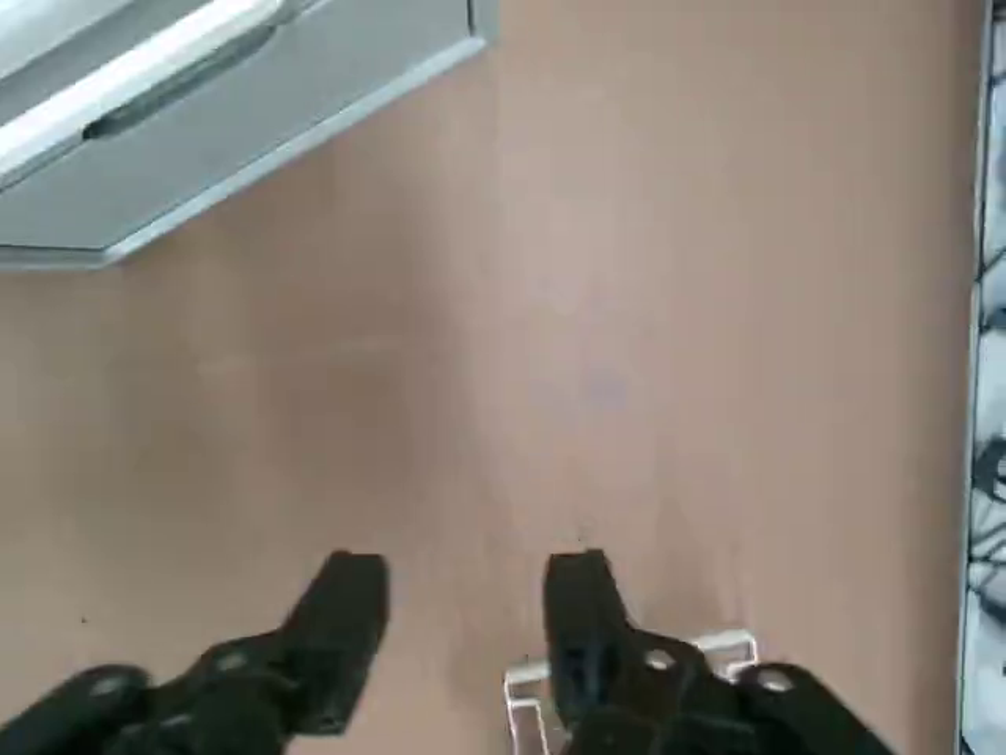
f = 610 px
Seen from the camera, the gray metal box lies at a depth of 14.4 inches.
